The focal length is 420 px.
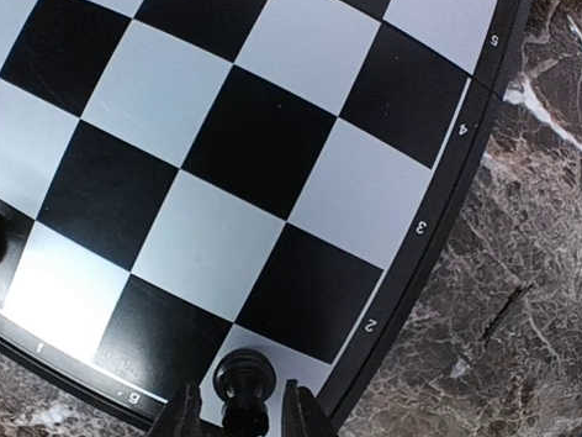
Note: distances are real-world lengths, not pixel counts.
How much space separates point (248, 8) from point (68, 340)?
108 mm

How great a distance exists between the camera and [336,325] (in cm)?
11.8

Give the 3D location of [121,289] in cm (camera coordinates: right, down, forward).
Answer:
(-4.6, 2.0, 10.9)

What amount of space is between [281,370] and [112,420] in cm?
6.6

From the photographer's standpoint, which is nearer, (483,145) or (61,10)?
(61,10)

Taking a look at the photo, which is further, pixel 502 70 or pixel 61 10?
pixel 502 70

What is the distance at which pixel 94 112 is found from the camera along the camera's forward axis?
10.3cm

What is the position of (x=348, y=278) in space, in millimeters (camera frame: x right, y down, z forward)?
(16, 17, 117)

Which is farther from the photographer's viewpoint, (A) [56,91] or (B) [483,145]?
(B) [483,145]

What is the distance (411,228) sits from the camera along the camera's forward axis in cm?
11.9

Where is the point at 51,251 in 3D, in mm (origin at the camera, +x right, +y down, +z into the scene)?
(-67, 10, 105)

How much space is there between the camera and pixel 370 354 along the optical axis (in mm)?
121

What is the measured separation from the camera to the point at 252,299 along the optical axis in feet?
0.374

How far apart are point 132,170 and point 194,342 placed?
5.0 centimetres

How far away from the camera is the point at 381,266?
4.66 inches

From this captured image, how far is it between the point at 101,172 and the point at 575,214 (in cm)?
17.2

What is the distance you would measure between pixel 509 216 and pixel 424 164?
0.050 meters

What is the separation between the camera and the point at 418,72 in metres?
0.115

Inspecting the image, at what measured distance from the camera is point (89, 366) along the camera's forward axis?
11.0cm

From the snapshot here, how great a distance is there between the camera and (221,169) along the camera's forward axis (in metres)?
0.109

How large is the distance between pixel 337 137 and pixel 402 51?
0.033 metres
